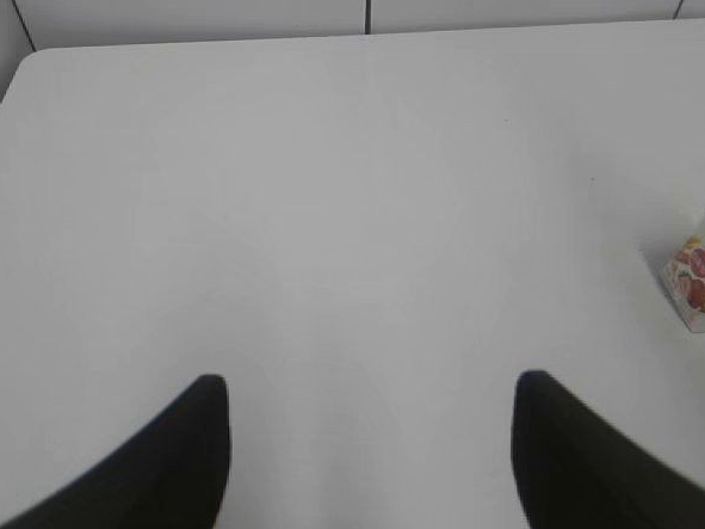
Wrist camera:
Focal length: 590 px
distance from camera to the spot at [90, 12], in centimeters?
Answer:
67cm
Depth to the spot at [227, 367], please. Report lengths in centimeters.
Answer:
40cm
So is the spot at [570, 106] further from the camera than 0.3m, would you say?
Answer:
yes
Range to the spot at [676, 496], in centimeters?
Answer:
8cm
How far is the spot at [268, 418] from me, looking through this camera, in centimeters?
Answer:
38cm
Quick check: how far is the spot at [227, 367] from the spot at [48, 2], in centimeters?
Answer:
51cm
